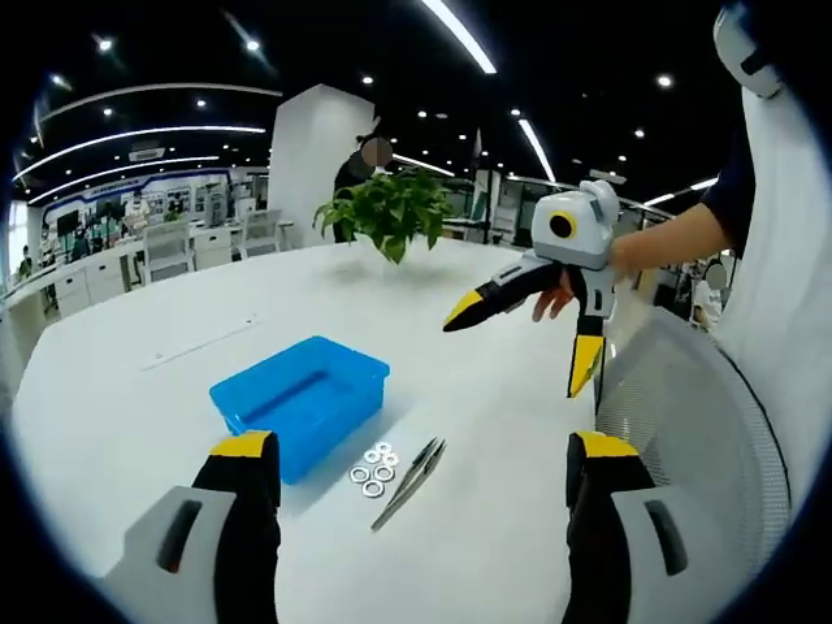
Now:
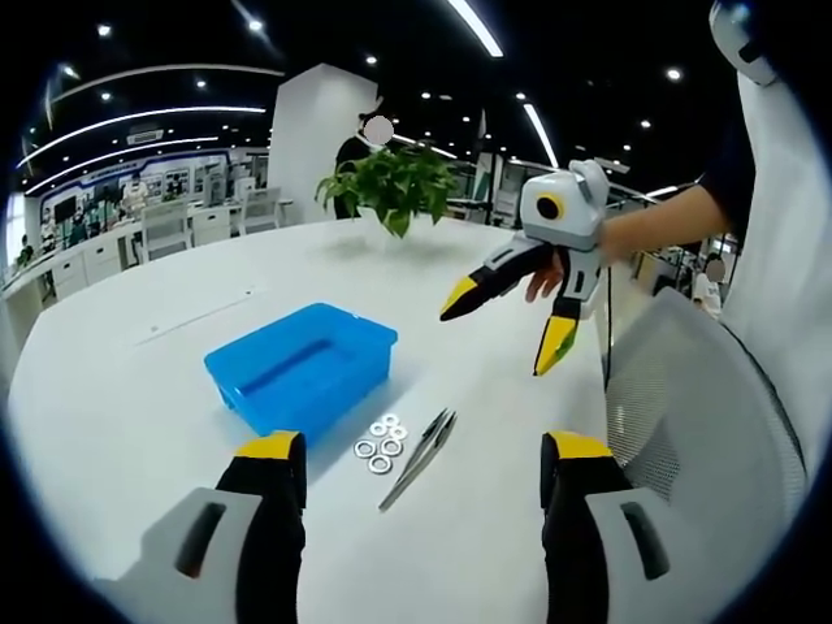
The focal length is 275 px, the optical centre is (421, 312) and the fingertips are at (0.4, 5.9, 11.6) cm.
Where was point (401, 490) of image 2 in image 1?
[391, 513]
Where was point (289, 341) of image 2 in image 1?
[288, 373]
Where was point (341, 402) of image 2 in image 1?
[337, 431]
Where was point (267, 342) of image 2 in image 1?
[267, 374]
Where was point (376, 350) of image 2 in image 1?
[369, 382]
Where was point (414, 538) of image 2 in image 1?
[402, 557]
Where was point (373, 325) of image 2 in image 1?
[367, 359]
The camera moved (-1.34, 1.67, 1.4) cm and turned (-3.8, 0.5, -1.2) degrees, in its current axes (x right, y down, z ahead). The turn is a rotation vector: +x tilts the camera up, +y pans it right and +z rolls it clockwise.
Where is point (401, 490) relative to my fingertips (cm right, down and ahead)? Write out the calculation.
Match in image 1: (391, 513)
Lens distortion: too large to triangulate
Depth by eye ≈ 17.4 cm
Right of the camera ≈ -1.5 cm
Down from the camera ≈ 13.3 cm
From the fingertips = (right, down, depth) - fingertips = (-1.5, 13.3, 17.4) - (0.4, 5.9, 11.6) = (-1.9, 7.4, 5.8) cm
Between the fingers? no
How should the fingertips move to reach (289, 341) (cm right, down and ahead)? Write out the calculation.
Match in image 1: (288, 373)
Lens distortion: too large to triangulate
Depth by eye ≈ 28.8 cm
Right of the camera ≈ -15.1 cm
Down from the camera ≈ 3.3 cm
From the fingertips = (right, down, depth) - fingertips = (-15.1, 3.3, 28.8) - (0.4, 5.9, 11.6) = (-15.5, -2.6, 17.2) cm
Between the fingers? no
